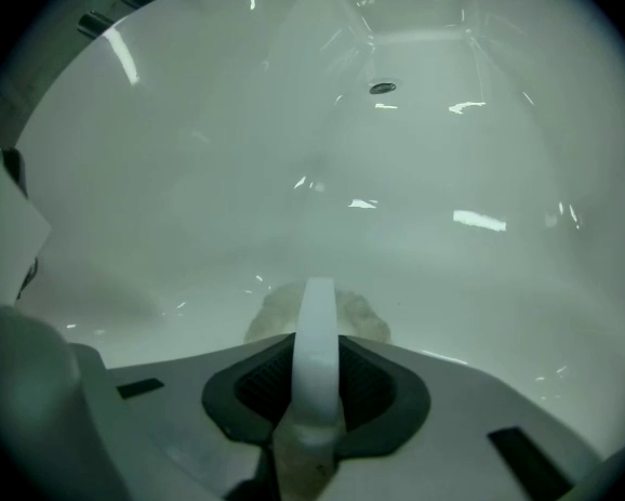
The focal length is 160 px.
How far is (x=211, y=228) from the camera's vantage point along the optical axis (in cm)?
23.4

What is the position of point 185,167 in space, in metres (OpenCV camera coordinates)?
(-0.223, -0.146, 0.232)

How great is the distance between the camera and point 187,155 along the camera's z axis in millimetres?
233

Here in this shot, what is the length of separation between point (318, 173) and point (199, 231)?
0.213 meters

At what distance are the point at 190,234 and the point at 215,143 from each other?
0.163 m

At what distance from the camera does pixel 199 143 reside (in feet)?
0.770

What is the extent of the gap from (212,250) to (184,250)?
4.8 centimetres

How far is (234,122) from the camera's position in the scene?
0.794ft

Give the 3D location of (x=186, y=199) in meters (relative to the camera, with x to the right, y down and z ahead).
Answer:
(-0.207, -0.084, 0.229)

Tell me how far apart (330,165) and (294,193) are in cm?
8.0

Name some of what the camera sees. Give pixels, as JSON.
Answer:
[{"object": "cloth", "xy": [354, 308]}, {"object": "drain", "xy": [382, 87]}]

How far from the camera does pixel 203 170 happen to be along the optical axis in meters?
0.233

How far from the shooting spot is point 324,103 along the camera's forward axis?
0.296 metres

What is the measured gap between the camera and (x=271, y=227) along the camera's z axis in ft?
0.824

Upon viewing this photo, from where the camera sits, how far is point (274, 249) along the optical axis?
0.243 metres
